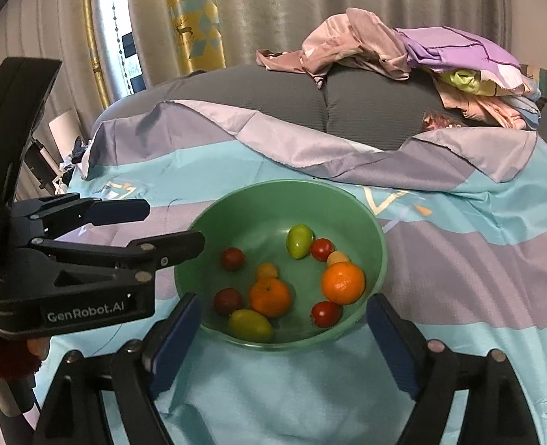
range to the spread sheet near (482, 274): 9.2 inches
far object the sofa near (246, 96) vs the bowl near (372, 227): the sofa
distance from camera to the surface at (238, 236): 12.3 inches
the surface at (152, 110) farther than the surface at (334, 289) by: 11.6 inches
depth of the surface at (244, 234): 12.4 inches
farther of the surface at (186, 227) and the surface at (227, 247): the surface at (186, 227)
